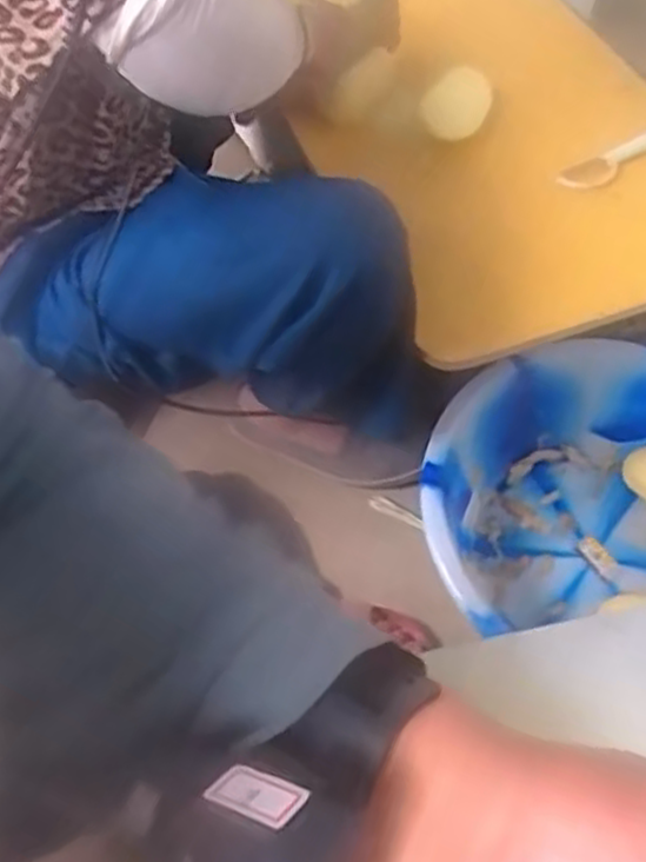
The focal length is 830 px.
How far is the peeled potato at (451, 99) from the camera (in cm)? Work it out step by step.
Edge pixels: (456, 66), (456, 143)
Actual size ≈ 7.3 cm
Size in the image = 143 − 66 = 77 px
Distance from the camera = focal length × actual size / size in the image = 830 × 7.3 / 77 = 78.7 cm
